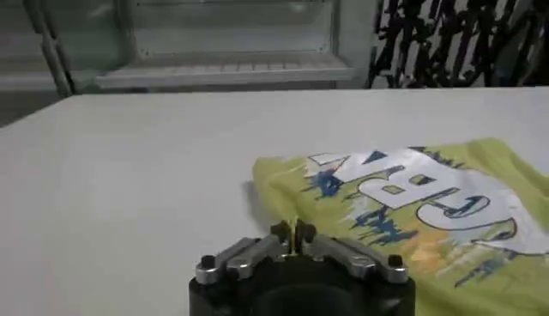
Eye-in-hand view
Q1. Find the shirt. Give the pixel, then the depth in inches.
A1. (413,206), 9.6 inches

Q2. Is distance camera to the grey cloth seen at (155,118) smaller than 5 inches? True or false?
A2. I can't spot any grey cloth.

